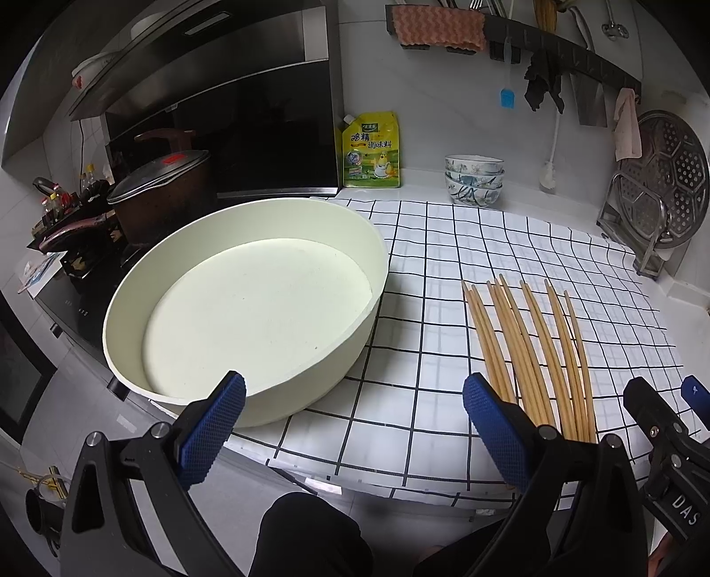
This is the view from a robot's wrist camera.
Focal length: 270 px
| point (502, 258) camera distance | 35 centimetres |
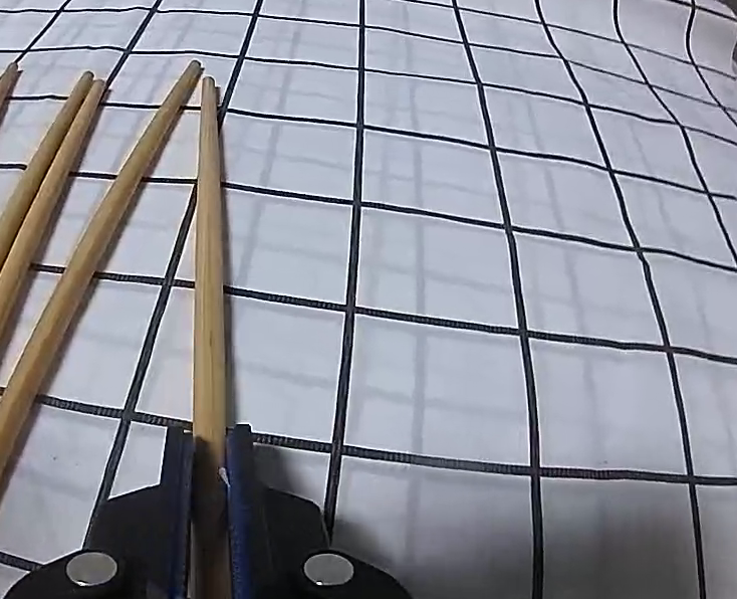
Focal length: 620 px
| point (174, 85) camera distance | 21 centimetres |
